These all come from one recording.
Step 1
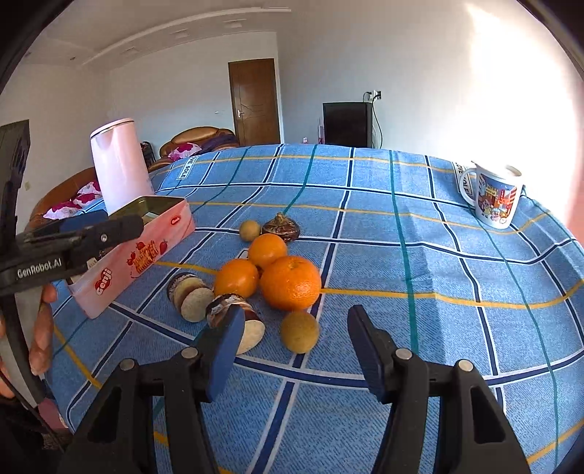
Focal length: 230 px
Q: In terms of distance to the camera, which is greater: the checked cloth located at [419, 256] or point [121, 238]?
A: I think the checked cloth located at [419, 256].
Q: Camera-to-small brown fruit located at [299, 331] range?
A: 13.6 centimetres.
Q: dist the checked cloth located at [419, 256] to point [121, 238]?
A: Around 26.5 centimetres.
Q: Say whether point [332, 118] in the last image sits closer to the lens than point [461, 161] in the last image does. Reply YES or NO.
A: NO.
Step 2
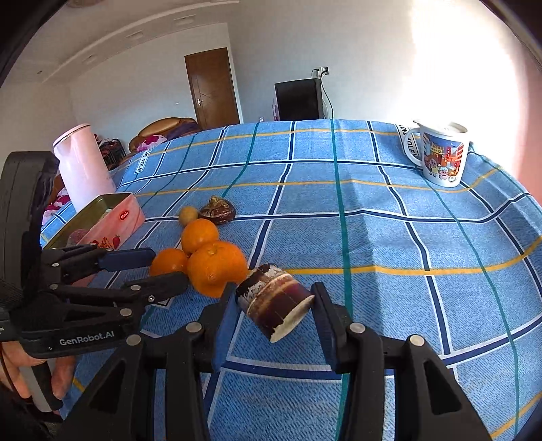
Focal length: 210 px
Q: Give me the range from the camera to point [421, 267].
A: Around 14.5 centimetres.
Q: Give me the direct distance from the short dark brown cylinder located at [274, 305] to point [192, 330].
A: Looks like 4.0 centimetres.
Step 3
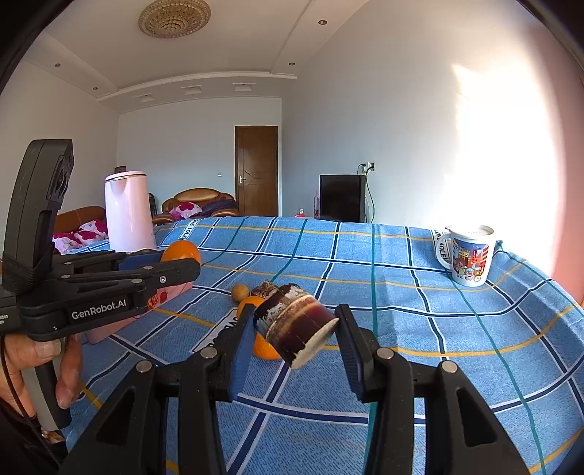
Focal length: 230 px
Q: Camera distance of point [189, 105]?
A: The camera is 341.8 centimetres from point [189, 105].
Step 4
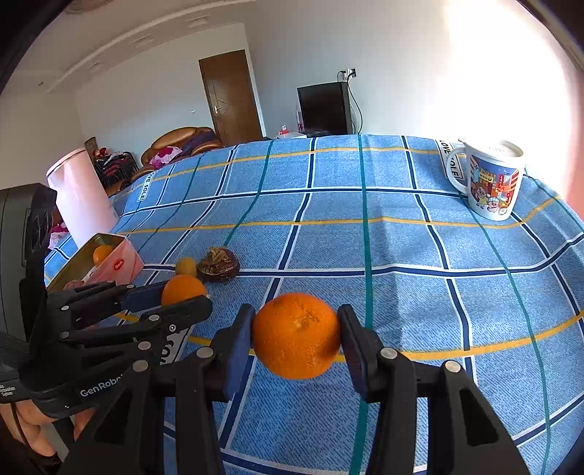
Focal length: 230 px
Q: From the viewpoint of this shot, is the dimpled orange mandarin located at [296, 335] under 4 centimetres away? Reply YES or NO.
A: NO.
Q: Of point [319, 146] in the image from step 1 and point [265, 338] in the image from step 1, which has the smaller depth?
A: Going with point [265, 338] in the image from step 1.
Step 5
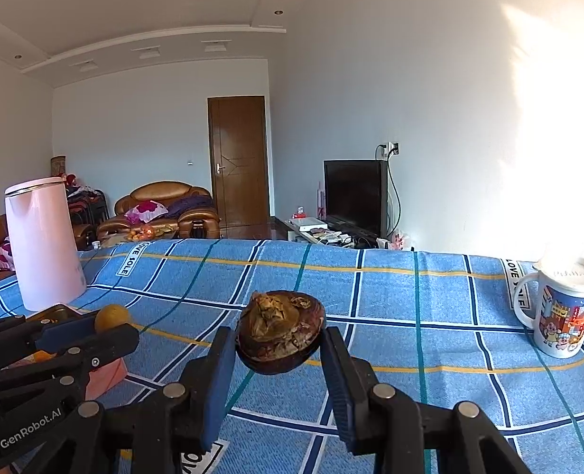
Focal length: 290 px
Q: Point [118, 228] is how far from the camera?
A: 302.4 centimetres.
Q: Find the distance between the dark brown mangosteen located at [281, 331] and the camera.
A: 11.2 centimetres from the camera.
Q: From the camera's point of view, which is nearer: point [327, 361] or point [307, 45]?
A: Point [327, 361] sits closer.
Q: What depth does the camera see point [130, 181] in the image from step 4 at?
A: Depth: 270.7 centimetres.
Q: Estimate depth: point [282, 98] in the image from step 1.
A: Looks like 360.6 centimetres.
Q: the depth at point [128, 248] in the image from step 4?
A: Looks like 22.5 centimetres.
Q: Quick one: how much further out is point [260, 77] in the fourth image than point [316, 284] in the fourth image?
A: I'd say 277.1 centimetres.
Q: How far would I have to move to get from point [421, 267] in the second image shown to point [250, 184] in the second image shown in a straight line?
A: The distance is about 24.5 centimetres.
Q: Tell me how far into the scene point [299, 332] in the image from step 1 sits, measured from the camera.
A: Its depth is about 13.6 centimetres.
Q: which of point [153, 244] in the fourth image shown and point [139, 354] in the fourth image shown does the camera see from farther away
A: Point [153, 244] in the fourth image shown, I'd say.
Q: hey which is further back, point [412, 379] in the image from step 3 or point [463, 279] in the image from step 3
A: Point [463, 279] in the image from step 3 is deeper.
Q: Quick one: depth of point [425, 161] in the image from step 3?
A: I'd say 111.5 centimetres.
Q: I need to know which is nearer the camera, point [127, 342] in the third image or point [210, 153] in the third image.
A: That would be point [127, 342] in the third image.
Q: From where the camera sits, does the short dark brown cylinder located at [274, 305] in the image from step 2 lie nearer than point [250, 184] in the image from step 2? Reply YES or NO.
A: YES.
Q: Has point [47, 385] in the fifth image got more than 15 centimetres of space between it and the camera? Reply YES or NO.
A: NO.
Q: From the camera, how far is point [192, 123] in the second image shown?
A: I'd estimate 307.9 centimetres.
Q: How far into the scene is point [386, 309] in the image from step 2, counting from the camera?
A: The depth is 12.0 centimetres.
